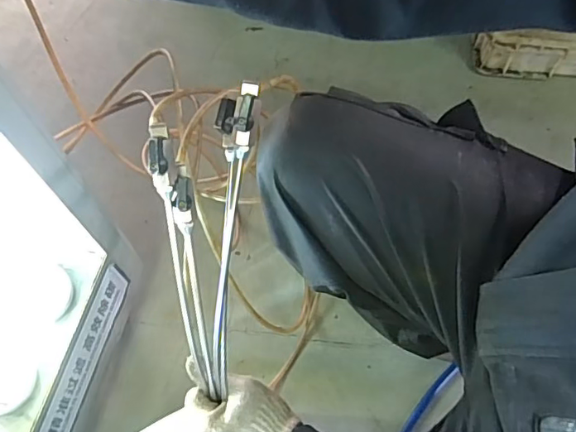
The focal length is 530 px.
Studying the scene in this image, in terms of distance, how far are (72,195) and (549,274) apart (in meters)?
0.485

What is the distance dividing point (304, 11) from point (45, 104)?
37.61 inches

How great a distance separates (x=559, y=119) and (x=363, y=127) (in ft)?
2.469

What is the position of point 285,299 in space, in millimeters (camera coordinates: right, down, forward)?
(-4, 146, 928)

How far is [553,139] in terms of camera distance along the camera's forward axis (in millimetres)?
1089

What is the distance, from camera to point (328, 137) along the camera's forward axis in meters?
0.485

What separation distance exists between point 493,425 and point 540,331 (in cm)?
13.4

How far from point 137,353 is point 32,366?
25.3cm

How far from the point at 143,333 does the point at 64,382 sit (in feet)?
0.745

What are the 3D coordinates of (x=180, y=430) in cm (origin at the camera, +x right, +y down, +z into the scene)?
(-12.7, 25.2, 62.2)

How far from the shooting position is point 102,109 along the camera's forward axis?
911 millimetres

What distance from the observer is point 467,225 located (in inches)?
19.03

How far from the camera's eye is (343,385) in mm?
871

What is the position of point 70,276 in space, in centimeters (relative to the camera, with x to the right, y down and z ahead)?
(-29.2, 8.1, 71.1)

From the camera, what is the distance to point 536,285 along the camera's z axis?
387 mm

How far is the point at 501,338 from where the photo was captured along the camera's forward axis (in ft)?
1.365

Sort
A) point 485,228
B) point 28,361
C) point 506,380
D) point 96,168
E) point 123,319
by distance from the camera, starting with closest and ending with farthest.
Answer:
point 506,380
point 485,228
point 28,361
point 123,319
point 96,168

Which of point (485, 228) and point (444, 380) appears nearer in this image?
point (485, 228)

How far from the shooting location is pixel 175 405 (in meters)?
0.888

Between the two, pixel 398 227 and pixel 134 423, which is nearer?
pixel 398 227

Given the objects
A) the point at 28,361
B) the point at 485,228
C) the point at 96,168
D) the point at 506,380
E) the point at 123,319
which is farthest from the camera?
the point at 96,168

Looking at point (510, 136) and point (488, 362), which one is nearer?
point (488, 362)

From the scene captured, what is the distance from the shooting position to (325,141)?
484 millimetres
